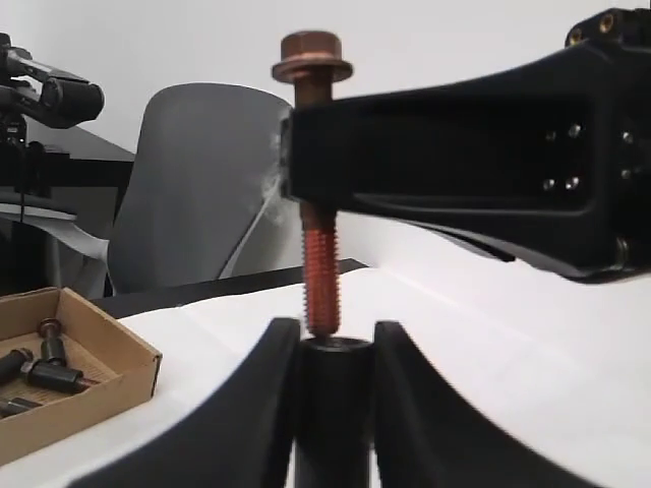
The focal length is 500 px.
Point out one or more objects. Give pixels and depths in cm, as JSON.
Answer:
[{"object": "copper bolt", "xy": [320, 276], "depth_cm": 11.7}, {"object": "black sleeve", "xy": [335, 408], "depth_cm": 10.1}]

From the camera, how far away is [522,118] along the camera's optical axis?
11.4 centimetres

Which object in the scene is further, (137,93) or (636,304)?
(137,93)

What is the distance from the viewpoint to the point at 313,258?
4.61 inches

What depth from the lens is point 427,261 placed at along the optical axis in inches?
31.56

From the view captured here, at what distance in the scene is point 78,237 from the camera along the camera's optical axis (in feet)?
3.91

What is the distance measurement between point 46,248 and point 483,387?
70.41 inches

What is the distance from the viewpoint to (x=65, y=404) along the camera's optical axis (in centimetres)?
34.7

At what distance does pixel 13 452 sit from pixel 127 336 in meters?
0.12

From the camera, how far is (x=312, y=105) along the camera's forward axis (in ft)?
0.36

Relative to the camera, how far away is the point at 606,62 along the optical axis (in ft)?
0.35

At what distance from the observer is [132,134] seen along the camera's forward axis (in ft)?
4.48

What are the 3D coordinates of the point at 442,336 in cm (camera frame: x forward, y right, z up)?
(63.3, 14.7, -14.3)

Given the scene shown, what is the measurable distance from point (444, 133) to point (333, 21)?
834 mm

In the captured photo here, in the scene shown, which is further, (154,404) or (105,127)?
(105,127)

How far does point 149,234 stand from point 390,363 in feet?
3.51

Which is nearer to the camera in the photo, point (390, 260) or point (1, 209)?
point (390, 260)

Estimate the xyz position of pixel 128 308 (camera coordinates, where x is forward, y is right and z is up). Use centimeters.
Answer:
(56.2, -22.0, -9.6)
